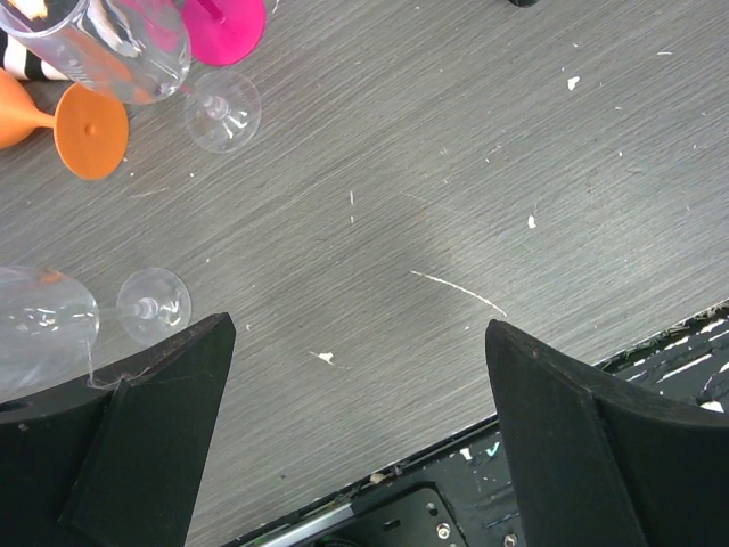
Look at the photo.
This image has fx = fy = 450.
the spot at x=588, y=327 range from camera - 327 mm.
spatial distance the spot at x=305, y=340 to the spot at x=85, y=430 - 291 mm.
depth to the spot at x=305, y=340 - 360 mm.
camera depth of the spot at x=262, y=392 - 366 mm.
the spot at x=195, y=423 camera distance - 116 mm.
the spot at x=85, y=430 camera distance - 70 mm.
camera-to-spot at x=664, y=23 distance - 316 mm.
